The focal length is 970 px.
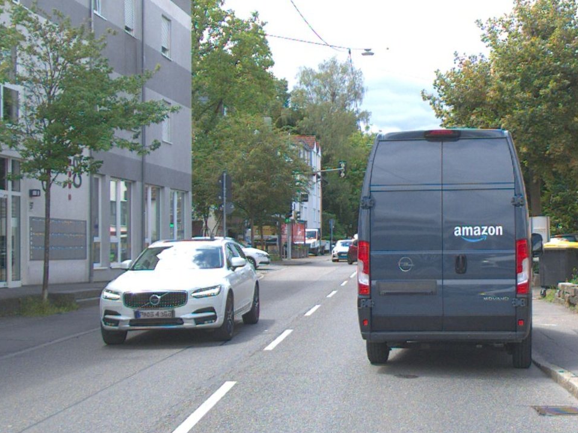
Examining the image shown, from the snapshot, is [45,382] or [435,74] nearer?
[45,382]

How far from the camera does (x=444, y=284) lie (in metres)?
10.8

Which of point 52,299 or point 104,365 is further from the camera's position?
point 52,299

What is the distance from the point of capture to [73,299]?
21.9m

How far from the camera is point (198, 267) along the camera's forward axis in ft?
59.5

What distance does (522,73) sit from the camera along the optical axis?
94.2ft

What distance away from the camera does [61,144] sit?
21098mm

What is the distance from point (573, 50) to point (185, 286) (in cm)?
1775

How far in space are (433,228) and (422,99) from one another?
2016 cm

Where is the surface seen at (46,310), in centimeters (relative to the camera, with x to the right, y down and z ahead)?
(-493, 184, 2068)

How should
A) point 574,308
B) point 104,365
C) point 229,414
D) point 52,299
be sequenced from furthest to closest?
point 52,299
point 574,308
point 104,365
point 229,414

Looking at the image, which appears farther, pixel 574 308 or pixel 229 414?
pixel 574 308

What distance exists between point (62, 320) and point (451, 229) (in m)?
11.3

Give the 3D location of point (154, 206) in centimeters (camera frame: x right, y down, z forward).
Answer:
(-456, -32, 3404)

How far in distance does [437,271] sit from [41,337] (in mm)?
8263

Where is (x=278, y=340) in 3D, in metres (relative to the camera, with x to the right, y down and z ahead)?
(-0.15, 1.79, 14.72)

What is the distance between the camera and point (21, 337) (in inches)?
656

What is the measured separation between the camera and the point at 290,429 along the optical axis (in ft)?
26.0

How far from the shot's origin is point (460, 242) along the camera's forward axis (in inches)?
423

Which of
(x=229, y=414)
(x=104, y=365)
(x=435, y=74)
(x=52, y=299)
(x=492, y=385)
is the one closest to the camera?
(x=229, y=414)

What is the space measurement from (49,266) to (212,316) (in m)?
12.1

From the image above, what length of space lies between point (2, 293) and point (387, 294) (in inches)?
546

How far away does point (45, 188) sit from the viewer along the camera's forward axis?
1005 inches
